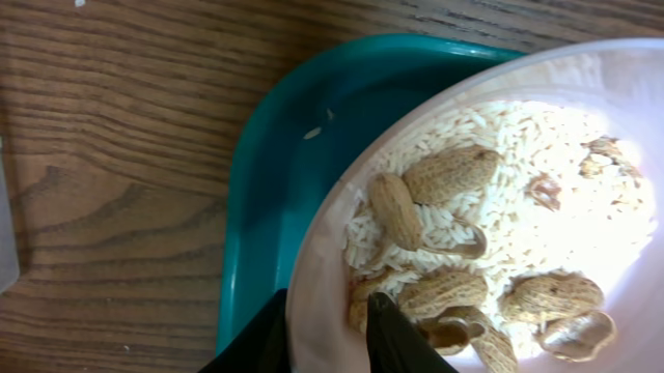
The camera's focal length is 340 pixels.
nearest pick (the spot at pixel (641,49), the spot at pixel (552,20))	The spot at pixel (641,49).
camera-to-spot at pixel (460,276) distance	3.9 inches.
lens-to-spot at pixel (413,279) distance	3.9 inches.
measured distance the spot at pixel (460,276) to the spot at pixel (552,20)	3.2 inches.
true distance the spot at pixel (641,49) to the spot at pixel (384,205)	2.8 inches.
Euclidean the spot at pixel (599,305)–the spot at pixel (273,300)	3.9 inches.
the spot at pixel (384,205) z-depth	3.6 inches.
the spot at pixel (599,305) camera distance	4.1 inches.
